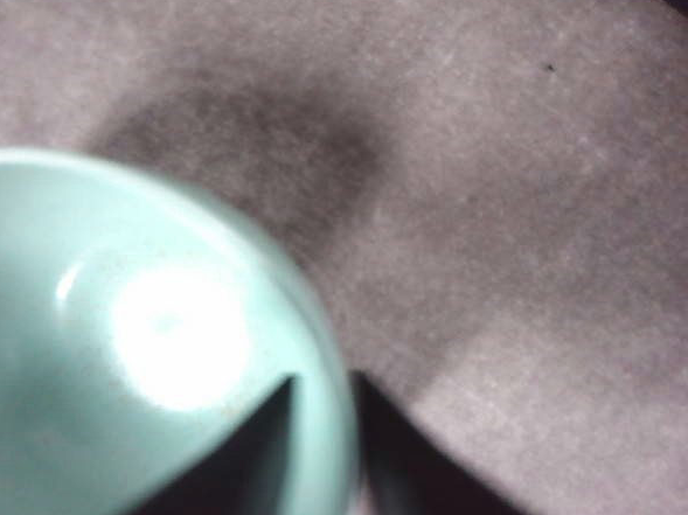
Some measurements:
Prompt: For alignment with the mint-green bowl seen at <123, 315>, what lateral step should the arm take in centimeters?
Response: 5.7 cm left, more or less.

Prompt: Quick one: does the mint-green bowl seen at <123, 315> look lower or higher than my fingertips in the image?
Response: In the image, the mint-green bowl seen at <123, 315> appears higher than the fingertips.

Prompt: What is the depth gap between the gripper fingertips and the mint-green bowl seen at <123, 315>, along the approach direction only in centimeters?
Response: 2.9 cm along the approach axis.

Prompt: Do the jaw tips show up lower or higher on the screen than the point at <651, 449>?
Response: The jaw tips are higher in the photo.

